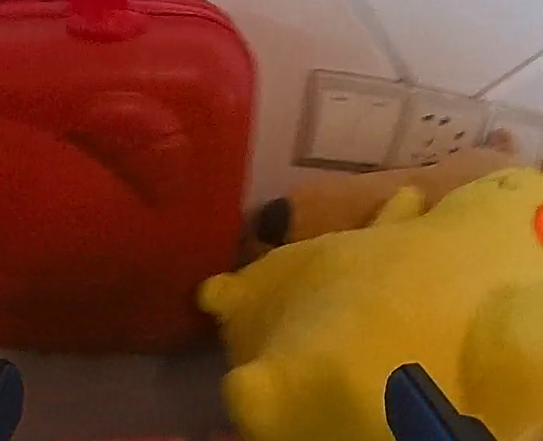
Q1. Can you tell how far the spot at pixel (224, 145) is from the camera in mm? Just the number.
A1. 230

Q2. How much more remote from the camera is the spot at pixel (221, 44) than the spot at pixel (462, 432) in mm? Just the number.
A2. 142

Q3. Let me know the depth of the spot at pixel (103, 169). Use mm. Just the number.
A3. 206

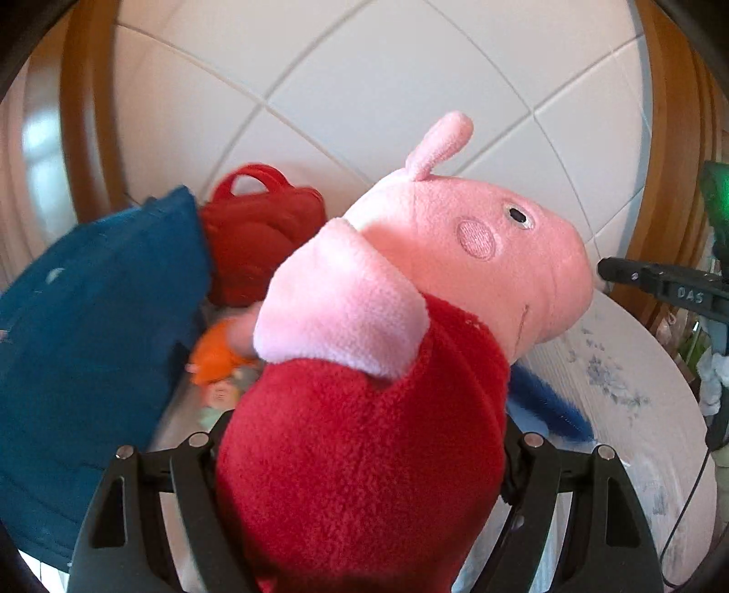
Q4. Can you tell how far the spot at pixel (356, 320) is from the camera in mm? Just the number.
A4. 64

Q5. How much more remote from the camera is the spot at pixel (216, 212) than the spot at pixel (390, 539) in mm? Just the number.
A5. 415

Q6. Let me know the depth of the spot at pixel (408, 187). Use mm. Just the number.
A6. 97

